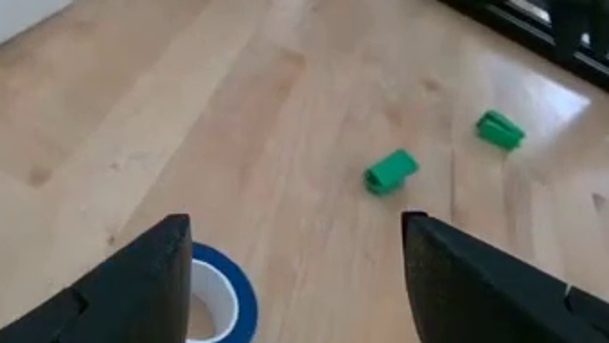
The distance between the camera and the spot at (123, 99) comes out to 352mm.
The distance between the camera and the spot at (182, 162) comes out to 340mm.
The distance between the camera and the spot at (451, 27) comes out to 669mm.
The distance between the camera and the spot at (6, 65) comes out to 325mm.
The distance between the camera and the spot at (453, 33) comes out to 663mm.
